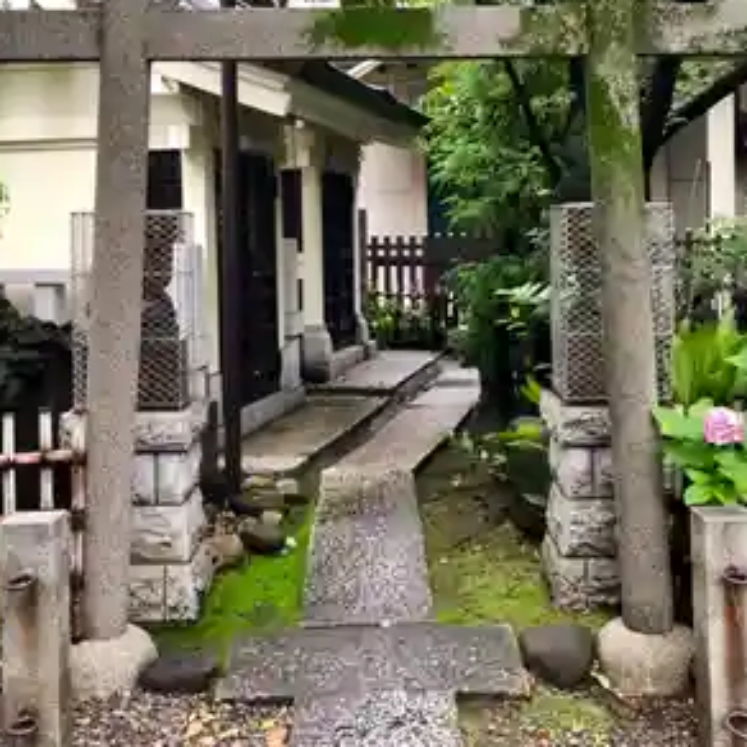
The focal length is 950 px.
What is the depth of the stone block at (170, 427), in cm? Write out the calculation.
Endpoints: (135, 432), (205, 423)
Real span ≈ 37.4 cm
Apparent span = √((205 - 135)² + (432 - 423)²) = 71 px
Distance = focal length × real span / apparent span = 950 × 37.4 / 71 = 500.4 cm
